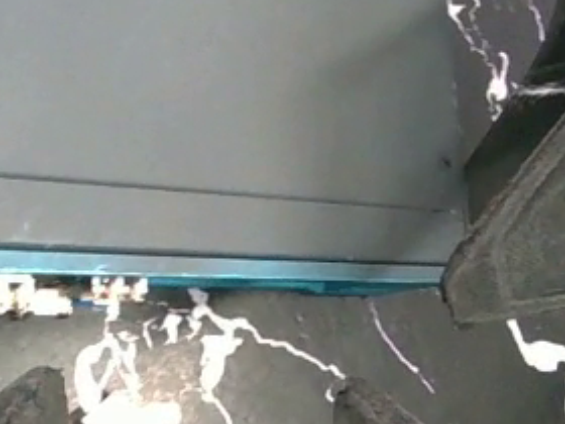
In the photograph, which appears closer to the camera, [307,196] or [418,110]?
[307,196]

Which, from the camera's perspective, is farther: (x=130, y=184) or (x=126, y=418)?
(x=126, y=418)

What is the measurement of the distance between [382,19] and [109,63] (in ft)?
0.292

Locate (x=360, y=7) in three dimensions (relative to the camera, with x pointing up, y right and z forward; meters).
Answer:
(0.058, 0.021, 0.256)

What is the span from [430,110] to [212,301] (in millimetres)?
86

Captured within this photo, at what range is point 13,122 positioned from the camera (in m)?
0.192

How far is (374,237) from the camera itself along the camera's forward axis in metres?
0.244

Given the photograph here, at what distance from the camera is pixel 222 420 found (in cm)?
25.5

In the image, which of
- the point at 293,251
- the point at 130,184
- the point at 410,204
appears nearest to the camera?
the point at 130,184

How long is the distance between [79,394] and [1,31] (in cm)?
9.8

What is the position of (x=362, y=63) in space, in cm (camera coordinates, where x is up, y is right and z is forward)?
(4.1, 2.2, 25.3)

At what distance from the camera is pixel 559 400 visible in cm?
33.9

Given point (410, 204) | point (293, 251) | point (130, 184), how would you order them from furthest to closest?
point (410, 204) > point (293, 251) > point (130, 184)

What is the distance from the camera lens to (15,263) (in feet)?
0.610

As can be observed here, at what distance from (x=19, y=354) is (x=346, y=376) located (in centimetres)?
10.9

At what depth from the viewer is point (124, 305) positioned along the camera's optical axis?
0.245m

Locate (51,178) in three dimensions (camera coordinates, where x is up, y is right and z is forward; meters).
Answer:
(0.007, -0.052, 0.195)

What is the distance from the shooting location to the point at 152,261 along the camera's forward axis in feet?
0.670

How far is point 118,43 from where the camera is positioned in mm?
210

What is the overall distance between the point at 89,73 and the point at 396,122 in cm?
9.3

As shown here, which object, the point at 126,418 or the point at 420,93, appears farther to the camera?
the point at 420,93

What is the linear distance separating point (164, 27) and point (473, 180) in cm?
11.4

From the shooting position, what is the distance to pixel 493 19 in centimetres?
35.6
